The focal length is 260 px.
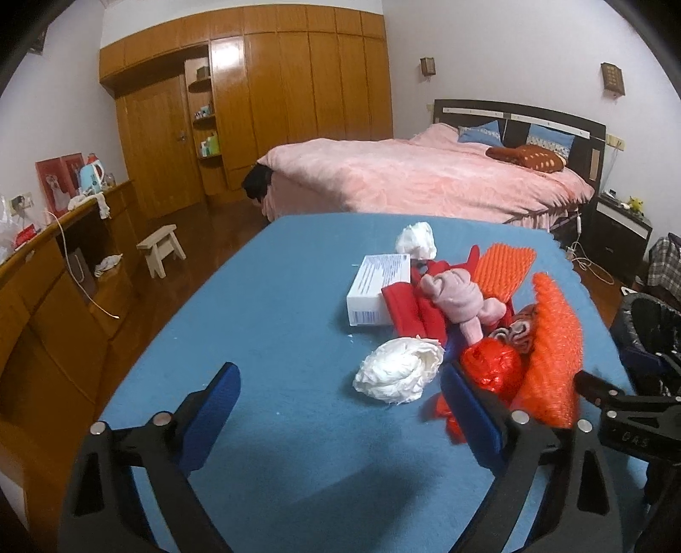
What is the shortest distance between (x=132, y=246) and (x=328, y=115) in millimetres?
2600

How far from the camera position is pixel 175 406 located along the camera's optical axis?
0.609 ft

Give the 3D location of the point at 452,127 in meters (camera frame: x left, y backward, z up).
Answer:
(-1.103, -2.040, 1.604)

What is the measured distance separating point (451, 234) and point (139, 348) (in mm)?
1302

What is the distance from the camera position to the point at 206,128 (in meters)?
2.31

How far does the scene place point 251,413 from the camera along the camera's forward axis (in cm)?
18.6

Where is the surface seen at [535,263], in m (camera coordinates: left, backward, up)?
(-0.310, -0.330, 0.043)

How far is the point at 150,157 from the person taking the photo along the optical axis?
7.677ft

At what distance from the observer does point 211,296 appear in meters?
0.33

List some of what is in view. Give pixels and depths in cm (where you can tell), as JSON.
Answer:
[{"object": "red plastic bag", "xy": [494, 366], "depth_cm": 16.0}, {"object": "small stool", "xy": [160, 249], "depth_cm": 141.6}, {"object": "blue-covered table", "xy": [276, 323], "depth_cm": 27.5}, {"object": "pink bed", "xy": [425, 178], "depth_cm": 67.6}, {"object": "sideboard", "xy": [60, 264]}, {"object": "white box", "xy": [377, 286], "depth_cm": 23.7}]

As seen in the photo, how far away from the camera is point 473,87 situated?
1.77m

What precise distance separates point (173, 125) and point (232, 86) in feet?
3.19

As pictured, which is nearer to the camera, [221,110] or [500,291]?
[500,291]

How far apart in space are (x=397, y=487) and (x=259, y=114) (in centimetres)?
317.7

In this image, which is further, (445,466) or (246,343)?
(246,343)

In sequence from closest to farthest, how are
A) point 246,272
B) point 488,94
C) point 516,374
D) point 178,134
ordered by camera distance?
point 516,374
point 246,272
point 488,94
point 178,134

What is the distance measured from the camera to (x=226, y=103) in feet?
6.84

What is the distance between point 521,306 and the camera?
25.8 cm
